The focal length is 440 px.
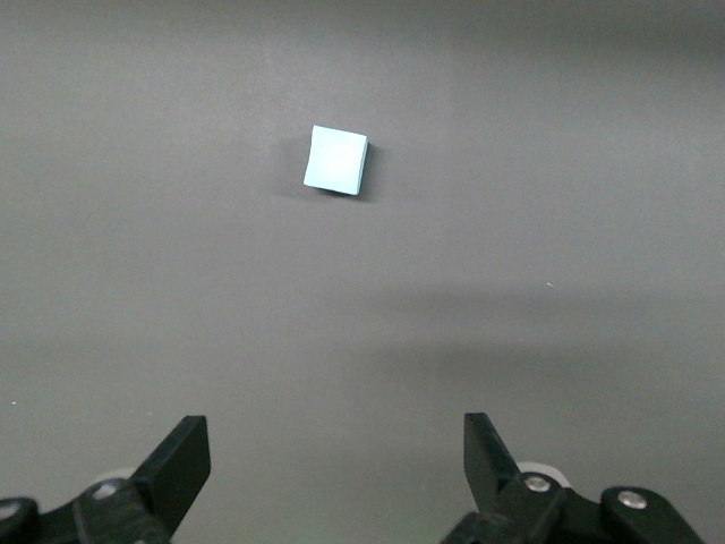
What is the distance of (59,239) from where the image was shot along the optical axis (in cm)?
54.7

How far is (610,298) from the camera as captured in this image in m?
0.544

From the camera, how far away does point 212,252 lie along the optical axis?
546mm

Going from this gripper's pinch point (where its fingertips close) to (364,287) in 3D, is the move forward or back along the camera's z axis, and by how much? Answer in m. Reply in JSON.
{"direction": "forward", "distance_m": 0.385}

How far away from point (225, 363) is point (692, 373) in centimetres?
60.6

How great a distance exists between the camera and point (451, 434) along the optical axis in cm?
58.7

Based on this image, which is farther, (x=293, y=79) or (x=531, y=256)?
(x=531, y=256)

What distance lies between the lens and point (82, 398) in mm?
592

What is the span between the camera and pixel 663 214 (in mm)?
521

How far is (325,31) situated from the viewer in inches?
19.33

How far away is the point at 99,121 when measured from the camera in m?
0.517

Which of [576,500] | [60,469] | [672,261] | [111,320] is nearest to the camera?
[576,500]

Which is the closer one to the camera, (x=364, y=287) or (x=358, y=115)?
(x=358, y=115)

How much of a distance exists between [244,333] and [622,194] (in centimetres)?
49.5

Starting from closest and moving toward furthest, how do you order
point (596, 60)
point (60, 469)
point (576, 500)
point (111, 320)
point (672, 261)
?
1. point (576, 500)
2. point (596, 60)
3. point (672, 261)
4. point (111, 320)
5. point (60, 469)

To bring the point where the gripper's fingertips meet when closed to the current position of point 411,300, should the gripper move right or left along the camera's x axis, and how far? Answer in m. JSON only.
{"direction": "right", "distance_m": 0.068}

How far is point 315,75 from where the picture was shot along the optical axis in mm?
501

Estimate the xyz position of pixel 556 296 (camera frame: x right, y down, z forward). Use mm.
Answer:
(237, 24, 545)

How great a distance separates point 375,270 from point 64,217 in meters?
0.393

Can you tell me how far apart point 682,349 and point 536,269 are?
8.66 inches

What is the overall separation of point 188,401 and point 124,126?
0.357 m

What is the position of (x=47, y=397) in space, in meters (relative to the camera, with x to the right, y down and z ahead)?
(-0.435, 0.164, 0.593)

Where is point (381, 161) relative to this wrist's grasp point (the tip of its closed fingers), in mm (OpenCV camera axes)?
(28, -198, 354)

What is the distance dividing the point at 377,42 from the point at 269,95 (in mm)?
138

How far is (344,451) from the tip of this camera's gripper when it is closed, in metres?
0.467

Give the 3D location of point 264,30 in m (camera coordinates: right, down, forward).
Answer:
(-0.115, -0.279, 0.492)
